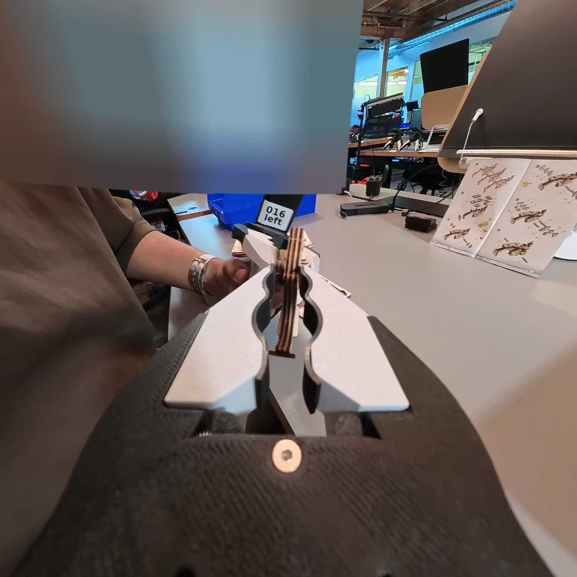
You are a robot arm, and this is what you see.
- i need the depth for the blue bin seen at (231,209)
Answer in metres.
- 0.625 m
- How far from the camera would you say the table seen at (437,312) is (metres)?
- 0.319 m
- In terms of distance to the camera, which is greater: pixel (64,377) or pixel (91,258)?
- pixel (91,258)
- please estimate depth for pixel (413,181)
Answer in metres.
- 2.171 m
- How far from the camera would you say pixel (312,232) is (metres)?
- 0.608 m
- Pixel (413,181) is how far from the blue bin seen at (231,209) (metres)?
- 2.139 m
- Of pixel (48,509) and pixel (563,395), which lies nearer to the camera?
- pixel (48,509)
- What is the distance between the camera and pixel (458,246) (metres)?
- 0.453 m
